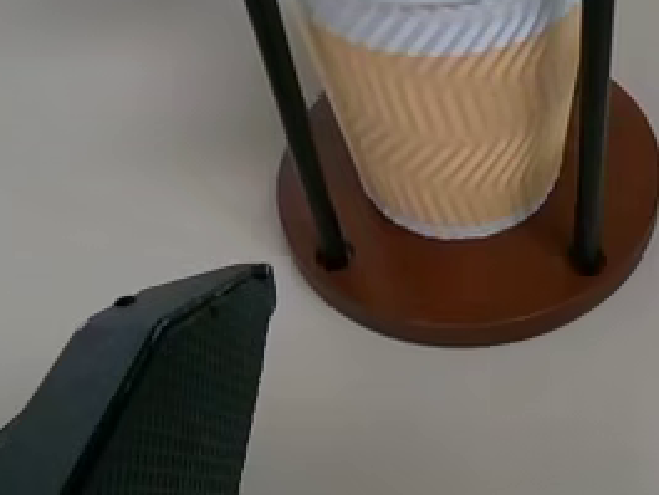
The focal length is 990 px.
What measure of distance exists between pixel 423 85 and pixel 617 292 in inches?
3.45

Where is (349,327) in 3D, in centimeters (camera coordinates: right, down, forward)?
(0.6, 2.0, 25.6)

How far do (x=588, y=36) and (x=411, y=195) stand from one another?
6.6 centimetres

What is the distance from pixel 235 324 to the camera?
0.097 metres

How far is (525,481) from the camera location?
0.225m

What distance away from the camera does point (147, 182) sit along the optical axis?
0.958ft

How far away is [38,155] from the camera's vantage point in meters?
0.306

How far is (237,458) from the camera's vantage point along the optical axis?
0.318 feet

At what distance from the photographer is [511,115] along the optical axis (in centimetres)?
20.6

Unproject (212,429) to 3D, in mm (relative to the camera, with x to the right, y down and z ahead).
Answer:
(-10, 16, 90)

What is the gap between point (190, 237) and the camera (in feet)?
0.915

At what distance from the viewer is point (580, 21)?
194mm

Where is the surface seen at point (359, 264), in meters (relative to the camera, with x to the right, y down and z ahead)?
(0.008, 0.004, 0.248)

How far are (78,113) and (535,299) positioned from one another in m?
0.158

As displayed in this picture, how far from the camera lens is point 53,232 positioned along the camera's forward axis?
0.949ft

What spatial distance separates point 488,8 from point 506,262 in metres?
0.080

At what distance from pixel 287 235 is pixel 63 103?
0.326 feet
